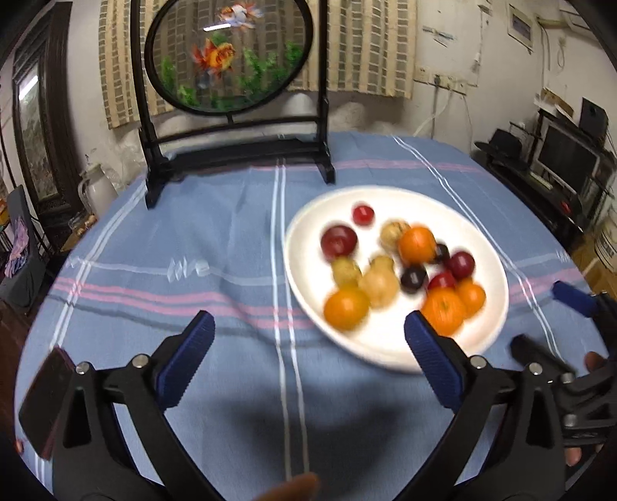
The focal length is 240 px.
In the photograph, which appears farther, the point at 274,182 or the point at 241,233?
the point at 274,182

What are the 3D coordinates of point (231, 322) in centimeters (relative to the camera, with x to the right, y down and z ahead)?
(-6.8, 6.9, 19.4)

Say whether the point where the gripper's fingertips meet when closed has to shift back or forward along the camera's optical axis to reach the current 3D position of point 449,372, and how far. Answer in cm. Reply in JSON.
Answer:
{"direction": "back", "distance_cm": 6.7}

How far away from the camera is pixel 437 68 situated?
0.782 meters

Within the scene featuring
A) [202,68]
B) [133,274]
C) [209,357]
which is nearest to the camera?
[209,357]

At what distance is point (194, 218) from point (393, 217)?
28.3cm

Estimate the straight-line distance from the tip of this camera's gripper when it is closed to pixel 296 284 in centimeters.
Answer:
6.6

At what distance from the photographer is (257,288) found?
0.773 feet

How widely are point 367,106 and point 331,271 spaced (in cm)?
98.9

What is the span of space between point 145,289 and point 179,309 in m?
0.062

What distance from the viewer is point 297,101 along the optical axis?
90.6 cm

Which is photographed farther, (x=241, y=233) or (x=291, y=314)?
(x=241, y=233)

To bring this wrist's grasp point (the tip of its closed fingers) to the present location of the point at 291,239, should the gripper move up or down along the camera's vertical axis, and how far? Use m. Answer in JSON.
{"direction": "up", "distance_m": 0.039}

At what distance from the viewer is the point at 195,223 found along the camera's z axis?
0.310 m

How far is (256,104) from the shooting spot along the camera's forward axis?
0.355 metres

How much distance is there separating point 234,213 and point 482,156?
4.547 ft

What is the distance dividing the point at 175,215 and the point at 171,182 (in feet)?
0.461

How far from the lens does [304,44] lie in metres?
0.292

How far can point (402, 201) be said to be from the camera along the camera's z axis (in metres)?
0.314

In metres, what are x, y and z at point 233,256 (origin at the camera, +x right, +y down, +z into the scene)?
(-0.087, 0.014, 0.266)

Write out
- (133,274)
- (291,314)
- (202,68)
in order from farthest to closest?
(202,68) → (133,274) → (291,314)

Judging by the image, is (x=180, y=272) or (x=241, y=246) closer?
(x=180, y=272)

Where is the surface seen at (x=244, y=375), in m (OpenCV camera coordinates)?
(-0.051, 0.105, 0.165)

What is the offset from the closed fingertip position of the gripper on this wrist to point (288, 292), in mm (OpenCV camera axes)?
(-20, 13, 100)

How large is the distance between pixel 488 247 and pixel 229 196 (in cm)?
38.0

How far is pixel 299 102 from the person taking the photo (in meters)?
0.911

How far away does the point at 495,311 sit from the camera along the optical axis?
175 millimetres
